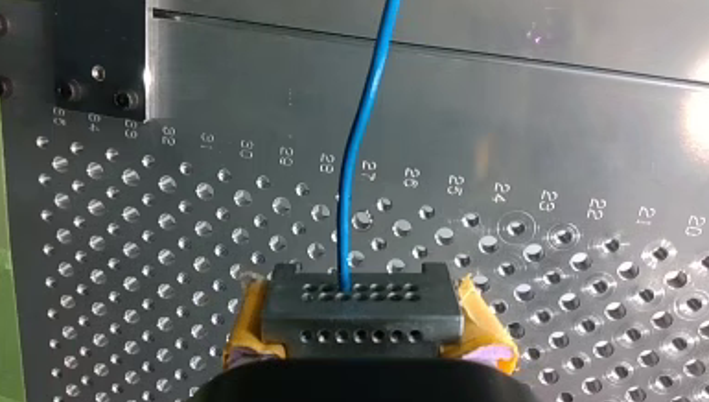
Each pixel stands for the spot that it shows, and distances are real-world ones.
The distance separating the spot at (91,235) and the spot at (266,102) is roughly 4.9 in.
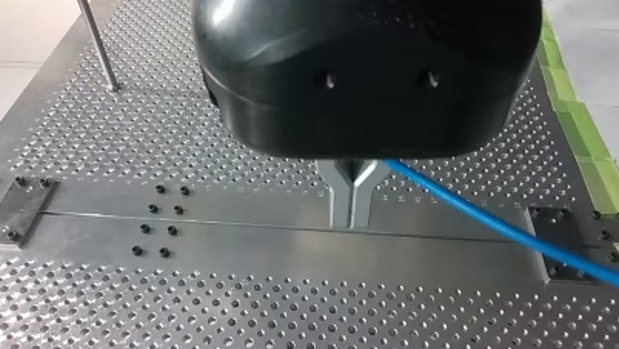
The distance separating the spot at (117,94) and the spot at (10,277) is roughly 12.3 in.
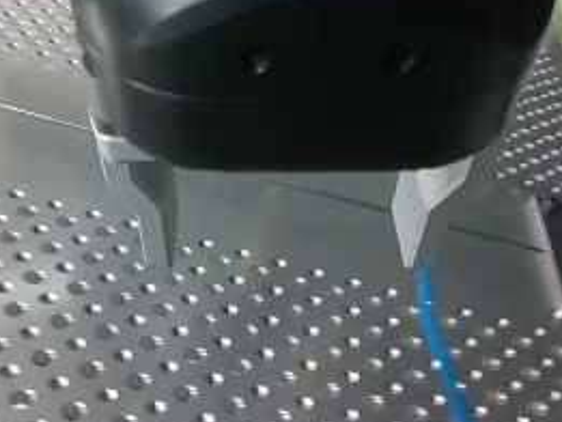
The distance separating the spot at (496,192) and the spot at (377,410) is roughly 8.2 in.
